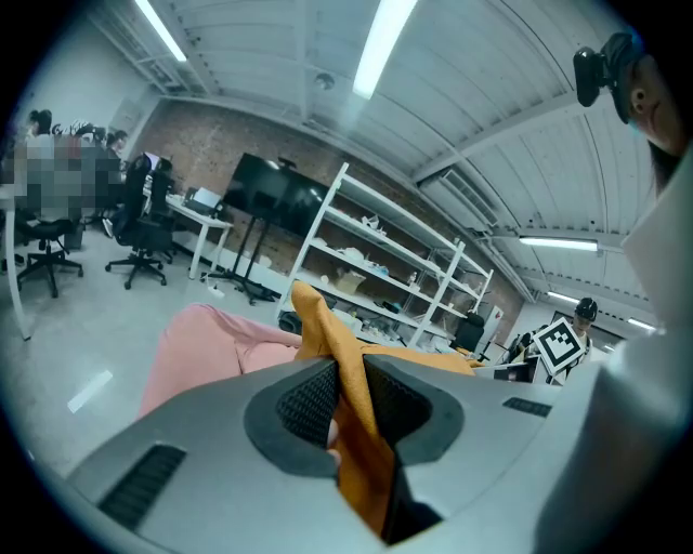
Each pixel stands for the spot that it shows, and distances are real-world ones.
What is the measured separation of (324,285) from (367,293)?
95.9 cm

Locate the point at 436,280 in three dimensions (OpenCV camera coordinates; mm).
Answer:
(1658, 123, 2893)

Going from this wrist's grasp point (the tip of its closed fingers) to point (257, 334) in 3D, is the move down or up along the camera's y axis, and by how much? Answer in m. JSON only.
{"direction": "down", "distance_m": 0.046}

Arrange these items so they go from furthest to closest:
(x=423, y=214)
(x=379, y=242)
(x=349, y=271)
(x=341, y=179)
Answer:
(x=423, y=214), (x=379, y=242), (x=349, y=271), (x=341, y=179)

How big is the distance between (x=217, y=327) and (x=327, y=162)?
2685 millimetres

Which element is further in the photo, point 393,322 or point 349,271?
point 393,322

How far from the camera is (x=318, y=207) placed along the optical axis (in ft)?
6.301

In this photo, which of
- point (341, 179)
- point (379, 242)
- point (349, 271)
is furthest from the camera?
point (379, 242)

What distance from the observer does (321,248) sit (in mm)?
1880

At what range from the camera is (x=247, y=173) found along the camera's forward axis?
165.7 cm

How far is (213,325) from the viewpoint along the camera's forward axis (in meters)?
0.198

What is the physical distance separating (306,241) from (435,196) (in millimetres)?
2177

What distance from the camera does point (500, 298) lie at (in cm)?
354.4

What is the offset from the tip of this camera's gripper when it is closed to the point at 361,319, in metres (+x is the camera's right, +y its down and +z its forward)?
(0.178, 0.673, 2.441)

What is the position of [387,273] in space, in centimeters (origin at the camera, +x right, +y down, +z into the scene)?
(47.7, -1.4, 204.0)

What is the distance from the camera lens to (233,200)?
5.571ft

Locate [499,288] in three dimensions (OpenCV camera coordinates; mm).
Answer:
(4007, 376, 3462)

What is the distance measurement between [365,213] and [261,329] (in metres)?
2.434

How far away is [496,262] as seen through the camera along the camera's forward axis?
3.092 m

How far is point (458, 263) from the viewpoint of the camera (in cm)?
272.1

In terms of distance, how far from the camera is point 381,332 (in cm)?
240.4

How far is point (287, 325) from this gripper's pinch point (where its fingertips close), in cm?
176.0

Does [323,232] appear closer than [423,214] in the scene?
Yes

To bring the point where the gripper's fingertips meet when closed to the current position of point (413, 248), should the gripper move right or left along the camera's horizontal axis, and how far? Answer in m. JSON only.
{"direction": "right", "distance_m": 1.091}

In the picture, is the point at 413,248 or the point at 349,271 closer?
the point at 349,271

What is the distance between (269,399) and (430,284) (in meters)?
3.209

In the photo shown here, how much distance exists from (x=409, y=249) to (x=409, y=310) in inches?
43.13
